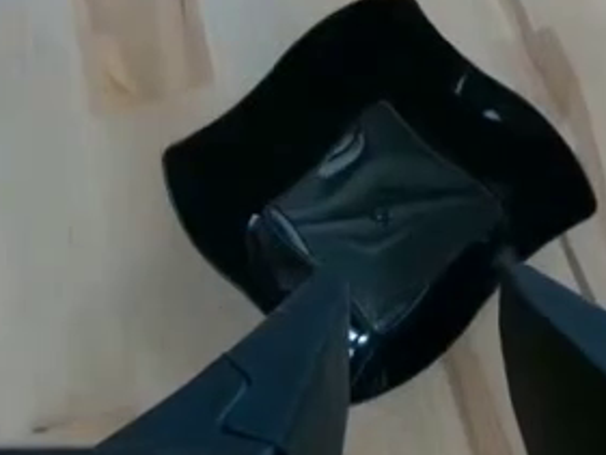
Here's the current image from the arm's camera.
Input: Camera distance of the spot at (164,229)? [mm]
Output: ~226 mm
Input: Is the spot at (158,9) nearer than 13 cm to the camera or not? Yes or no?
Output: no
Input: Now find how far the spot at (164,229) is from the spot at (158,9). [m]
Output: ~0.079 m
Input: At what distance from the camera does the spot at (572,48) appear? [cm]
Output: ~21.4 cm
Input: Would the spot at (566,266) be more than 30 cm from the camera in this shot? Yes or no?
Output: no
